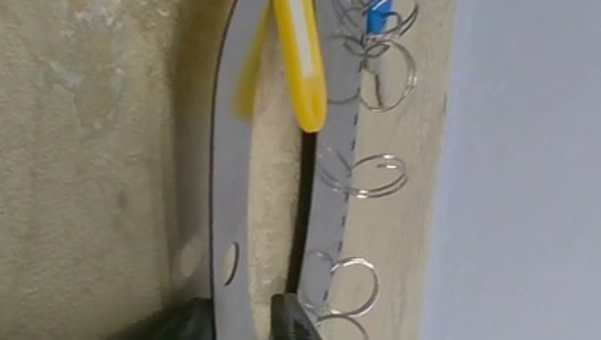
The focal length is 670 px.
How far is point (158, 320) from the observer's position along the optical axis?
13.1 cm

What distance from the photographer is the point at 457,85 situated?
463mm

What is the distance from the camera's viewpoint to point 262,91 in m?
0.151

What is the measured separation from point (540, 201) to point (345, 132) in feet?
1.066

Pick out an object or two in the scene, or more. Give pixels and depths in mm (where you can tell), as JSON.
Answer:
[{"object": "keyring", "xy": [382, 11]}, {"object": "yellow tag", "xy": [301, 38], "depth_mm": 132}]

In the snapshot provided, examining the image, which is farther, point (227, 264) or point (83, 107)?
point (227, 264)

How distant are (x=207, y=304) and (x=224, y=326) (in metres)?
0.016

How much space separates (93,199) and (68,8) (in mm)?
30

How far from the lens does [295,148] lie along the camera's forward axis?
17.9 centimetres

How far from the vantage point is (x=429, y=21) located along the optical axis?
1.095ft

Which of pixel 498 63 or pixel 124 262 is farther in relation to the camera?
pixel 498 63

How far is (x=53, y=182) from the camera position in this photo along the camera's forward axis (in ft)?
0.313

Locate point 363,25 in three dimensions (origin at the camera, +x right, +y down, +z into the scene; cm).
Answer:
(1.8, -4.2, 20.1)

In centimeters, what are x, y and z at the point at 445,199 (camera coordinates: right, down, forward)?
(10.8, 2.3, 51.2)

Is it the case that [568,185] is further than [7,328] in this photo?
Yes

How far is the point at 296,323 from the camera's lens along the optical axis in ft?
0.391

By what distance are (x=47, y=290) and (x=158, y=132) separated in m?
0.035

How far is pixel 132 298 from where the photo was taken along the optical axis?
0.121 meters
